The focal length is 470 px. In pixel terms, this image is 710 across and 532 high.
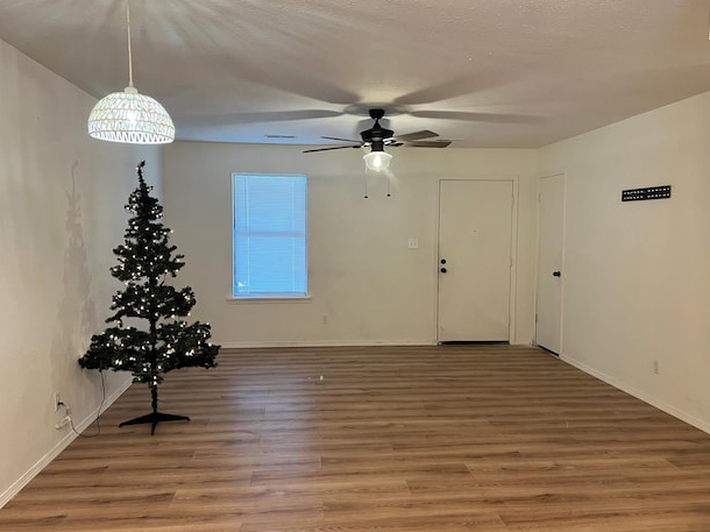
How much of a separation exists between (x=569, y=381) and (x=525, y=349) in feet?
4.03

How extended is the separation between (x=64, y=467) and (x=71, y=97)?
245 centimetres

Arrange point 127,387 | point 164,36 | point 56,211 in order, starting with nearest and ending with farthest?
point 164,36
point 56,211
point 127,387

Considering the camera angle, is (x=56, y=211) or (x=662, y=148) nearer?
(x=56, y=211)

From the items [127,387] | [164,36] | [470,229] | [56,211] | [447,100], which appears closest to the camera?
[164,36]

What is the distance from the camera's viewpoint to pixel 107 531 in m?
2.30

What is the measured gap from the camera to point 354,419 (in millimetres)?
3662

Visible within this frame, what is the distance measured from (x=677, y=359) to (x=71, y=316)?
4553 millimetres

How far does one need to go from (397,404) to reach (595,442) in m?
1.49

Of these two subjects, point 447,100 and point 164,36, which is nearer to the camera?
point 164,36

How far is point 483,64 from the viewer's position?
2.87 m

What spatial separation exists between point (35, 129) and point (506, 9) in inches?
106

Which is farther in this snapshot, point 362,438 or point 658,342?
point 658,342

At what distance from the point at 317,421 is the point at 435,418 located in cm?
93

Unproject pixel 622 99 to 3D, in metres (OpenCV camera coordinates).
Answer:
(2.06, -1.28, 3.65)

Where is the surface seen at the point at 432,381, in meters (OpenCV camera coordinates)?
(0.75, 1.12, 4.61)

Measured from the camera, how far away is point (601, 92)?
345cm

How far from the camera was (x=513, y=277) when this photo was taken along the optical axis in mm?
6088

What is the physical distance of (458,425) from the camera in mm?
3568

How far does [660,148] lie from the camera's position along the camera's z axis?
3.91m

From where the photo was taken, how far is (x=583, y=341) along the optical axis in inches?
196

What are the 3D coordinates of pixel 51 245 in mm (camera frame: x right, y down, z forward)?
(-1930, -133, 2996)

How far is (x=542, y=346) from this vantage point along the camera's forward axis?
5.88 m
